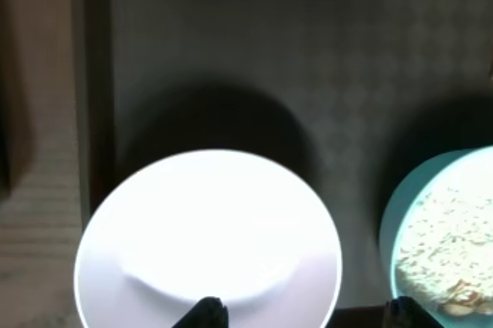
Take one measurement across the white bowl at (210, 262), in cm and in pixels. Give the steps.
Real size: about 11.8 cm
Opposite edges: (81, 241), (338, 292)
Apparent size = sqrt((338 - 81)^2 + (292 - 241)^2) = 262 px
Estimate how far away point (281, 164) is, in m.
0.258
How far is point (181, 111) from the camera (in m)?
0.242
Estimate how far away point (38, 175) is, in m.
0.235
